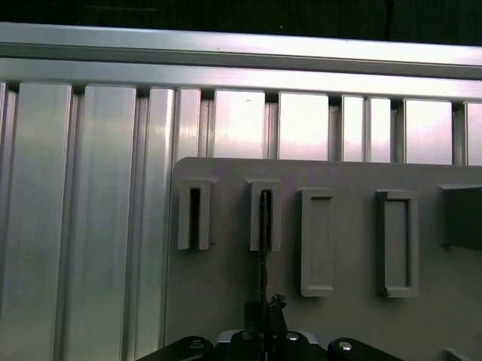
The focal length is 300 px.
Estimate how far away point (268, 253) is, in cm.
17.3
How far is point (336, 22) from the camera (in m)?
1.004
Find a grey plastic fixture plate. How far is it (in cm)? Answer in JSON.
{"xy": [365, 270], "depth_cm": 17.4}
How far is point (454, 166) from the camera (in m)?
0.180
